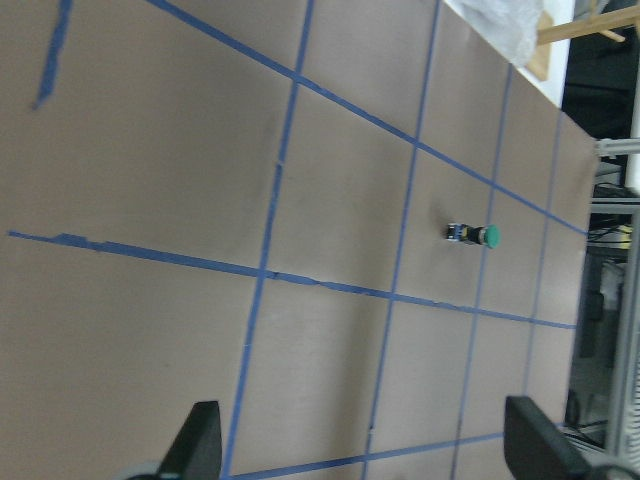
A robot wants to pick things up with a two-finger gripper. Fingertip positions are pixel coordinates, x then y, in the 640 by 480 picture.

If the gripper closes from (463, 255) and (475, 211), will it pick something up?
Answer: Yes

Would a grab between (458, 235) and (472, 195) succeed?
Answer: No

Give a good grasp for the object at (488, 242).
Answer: [[465, 250], [473, 217]]

